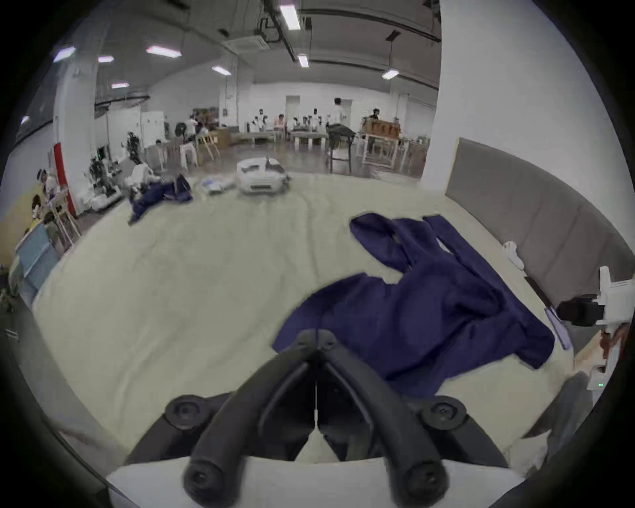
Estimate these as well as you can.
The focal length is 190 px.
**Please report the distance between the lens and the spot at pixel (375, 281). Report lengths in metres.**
0.325 m.

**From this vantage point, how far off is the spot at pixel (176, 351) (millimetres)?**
Maybe 204 mm.

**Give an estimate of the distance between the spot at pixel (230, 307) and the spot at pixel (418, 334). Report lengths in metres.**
~0.296 m

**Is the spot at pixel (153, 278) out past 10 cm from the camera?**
Yes

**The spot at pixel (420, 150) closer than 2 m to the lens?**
No

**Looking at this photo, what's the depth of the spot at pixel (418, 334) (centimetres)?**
Depth: 23.1 cm.

